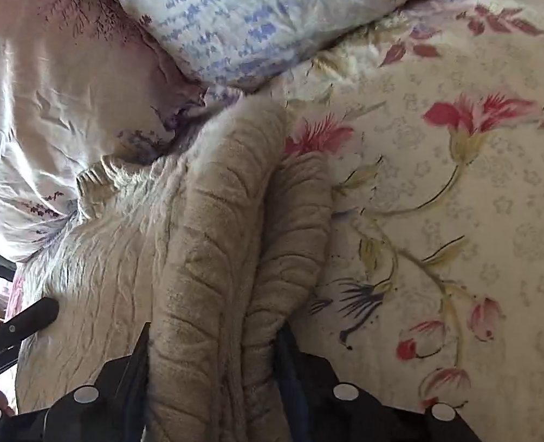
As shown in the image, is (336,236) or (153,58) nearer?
(336,236)

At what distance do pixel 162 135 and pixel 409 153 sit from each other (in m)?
0.20

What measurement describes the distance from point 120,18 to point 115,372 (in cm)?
24.7

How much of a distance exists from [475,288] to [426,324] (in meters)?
0.02

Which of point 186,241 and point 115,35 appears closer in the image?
point 186,241

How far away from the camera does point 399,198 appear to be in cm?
12.9

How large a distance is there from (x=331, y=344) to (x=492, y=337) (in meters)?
0.06

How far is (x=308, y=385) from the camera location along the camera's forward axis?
7.9 centimetres

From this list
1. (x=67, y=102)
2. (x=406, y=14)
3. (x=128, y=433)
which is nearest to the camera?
(x=128, y=433)

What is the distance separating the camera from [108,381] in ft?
0.24

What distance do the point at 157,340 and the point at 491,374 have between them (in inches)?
4.10

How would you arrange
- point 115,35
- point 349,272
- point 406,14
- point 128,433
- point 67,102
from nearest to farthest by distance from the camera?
point 128,433, point 349,272, point 406,14, point 115,35, point 67,102

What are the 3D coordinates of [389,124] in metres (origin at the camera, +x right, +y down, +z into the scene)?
(0.058, -0.047, 0.150)

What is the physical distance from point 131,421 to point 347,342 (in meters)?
0.08

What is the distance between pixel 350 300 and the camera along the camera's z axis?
0.12m

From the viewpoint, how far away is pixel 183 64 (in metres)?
0.24

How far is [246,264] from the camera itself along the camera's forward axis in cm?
11.1

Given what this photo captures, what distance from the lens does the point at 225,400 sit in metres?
0.09

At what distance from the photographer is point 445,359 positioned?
0.296 feet

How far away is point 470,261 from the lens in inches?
3.94

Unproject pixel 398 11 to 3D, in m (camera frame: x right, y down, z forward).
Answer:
(0.094, -0.145, 0.188)

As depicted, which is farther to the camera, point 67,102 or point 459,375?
point 67,102

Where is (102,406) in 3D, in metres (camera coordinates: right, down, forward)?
(-0.040, 0.045, 0.064)
